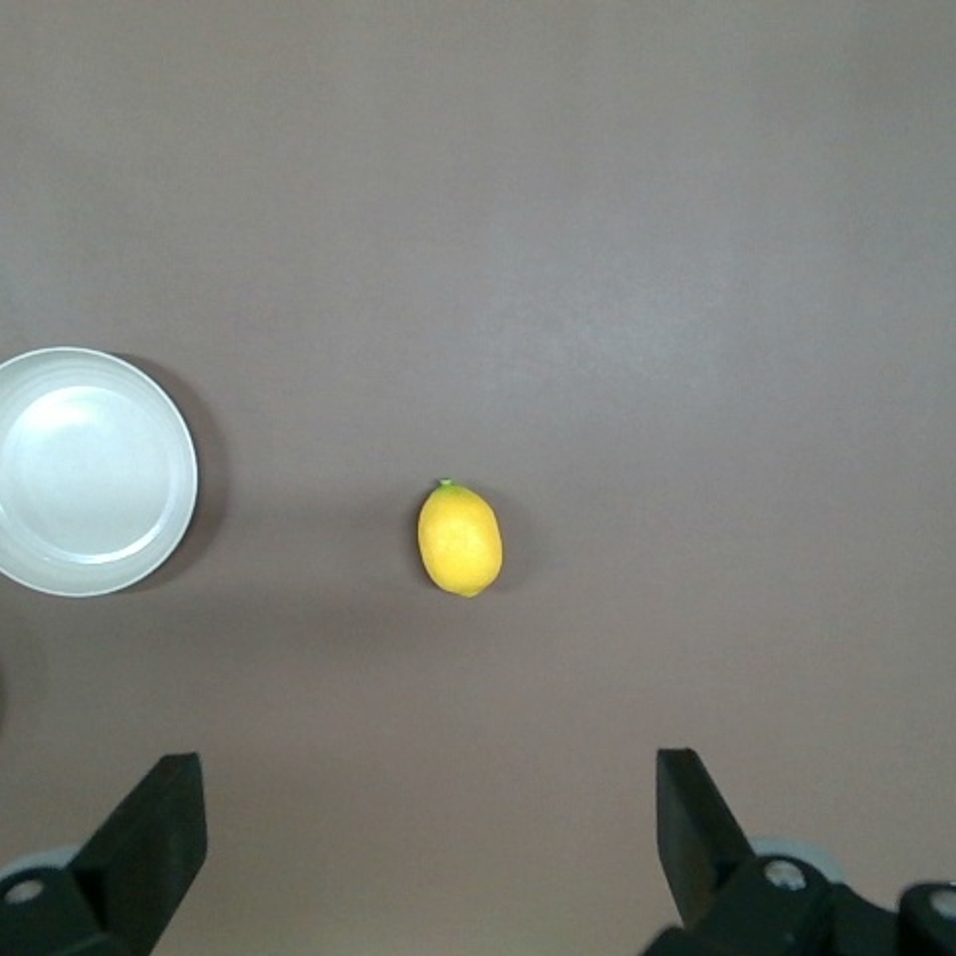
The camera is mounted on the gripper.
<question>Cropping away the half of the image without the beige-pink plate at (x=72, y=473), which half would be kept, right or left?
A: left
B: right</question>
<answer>A</answer>
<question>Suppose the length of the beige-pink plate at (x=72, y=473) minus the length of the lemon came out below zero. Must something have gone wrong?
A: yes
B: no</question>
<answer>A</answer>
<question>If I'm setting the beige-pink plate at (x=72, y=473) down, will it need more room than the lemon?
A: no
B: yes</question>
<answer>B</answer>
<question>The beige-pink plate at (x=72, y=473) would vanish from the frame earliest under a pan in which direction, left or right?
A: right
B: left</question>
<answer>A</answer>
